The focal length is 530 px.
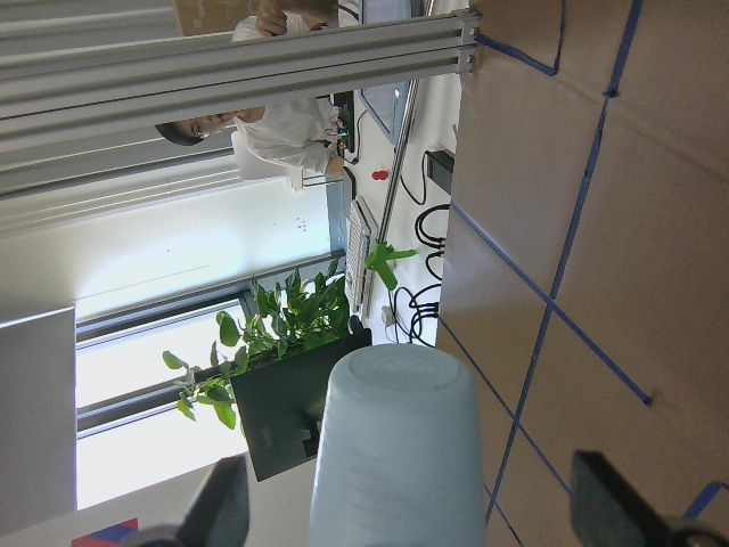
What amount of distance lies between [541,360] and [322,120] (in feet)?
4.010

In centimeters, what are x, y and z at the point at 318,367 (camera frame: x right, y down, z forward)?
(-10.5, 20.4, 114.9)

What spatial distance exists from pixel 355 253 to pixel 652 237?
107.4 centimetres

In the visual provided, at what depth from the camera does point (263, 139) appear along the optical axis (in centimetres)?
169.6

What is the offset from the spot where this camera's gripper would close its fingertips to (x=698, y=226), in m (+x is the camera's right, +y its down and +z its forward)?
(0.252, -0.095, 0.260)

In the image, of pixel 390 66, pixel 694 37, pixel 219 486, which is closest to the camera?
pixel 219 486

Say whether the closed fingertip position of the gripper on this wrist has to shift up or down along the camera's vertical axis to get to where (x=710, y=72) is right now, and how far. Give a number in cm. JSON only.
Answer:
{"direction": "up", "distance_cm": 20.3}

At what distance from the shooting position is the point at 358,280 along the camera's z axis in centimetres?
154.8

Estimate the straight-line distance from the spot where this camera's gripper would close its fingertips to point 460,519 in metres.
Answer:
0.044

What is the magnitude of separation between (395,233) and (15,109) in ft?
2.830

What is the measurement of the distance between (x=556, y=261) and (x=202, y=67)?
427 millimetres

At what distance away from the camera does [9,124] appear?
484 millimetres

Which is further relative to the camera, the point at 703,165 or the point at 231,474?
the point at 703,165

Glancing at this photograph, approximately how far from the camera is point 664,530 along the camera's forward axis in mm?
111

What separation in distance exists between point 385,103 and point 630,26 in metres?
0.645

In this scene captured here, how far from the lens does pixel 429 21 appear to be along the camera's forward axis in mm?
584

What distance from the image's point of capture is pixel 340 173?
1796 mm

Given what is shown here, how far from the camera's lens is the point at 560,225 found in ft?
1.890

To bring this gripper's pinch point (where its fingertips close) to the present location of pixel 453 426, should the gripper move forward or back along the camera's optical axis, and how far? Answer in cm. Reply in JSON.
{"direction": "forward", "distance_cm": 2.7}

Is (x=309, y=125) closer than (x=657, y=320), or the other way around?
(x=657, y=320)

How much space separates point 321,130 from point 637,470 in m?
1.399

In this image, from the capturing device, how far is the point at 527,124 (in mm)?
581

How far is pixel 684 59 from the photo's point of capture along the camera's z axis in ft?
1.295

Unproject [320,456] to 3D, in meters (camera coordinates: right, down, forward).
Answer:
(-0.018, 0.072, 0.207)

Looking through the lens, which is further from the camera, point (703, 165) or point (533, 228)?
point (533, 228)

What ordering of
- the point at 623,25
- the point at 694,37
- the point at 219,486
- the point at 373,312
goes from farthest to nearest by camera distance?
the point at 373,312 > the point at 623,25 > the point at 694,37 > the point at 219,486

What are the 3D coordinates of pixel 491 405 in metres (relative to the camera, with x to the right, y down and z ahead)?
(0.200, 0.212, 0.852)
